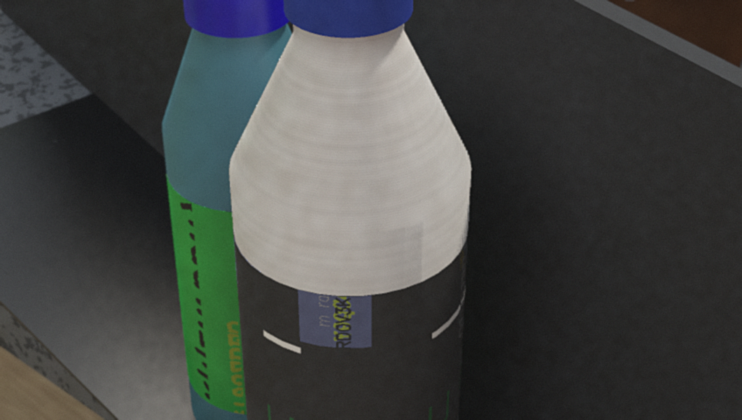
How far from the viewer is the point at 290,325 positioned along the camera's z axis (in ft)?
1.069

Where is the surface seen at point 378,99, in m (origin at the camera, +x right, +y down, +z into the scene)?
(0.002, -0.025, 0.302)

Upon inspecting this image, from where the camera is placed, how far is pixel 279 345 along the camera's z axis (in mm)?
332

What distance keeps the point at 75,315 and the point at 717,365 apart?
9.98 inches

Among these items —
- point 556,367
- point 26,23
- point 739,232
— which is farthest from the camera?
point 26,23

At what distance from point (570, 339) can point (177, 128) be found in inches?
4.93

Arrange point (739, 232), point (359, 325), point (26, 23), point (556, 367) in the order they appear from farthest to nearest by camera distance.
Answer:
point (26, 23)
point (556, 367)
point (359, 325)
point (739, 232)

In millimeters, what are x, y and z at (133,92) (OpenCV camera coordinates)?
(-104, -52, 576)

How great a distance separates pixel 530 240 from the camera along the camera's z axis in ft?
1.199

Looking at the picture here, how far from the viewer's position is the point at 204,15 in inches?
13.83

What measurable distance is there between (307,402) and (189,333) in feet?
0.283

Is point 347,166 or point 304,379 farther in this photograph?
point 304,379

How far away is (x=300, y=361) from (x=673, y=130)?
0.354 ft

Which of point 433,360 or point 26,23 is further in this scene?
point 26,23

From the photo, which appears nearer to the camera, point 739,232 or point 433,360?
point 739,232

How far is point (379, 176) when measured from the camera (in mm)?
304

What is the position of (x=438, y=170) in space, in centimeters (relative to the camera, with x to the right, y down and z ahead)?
(1.6, -0.9, 31.3)

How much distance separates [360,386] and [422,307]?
27 mm

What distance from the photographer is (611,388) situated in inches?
14.08

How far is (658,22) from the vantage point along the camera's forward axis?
54.1 centimetres

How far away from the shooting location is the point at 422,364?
336 millimetres

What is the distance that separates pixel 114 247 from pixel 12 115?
0.401 ft

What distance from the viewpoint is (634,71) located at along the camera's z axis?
308 mm
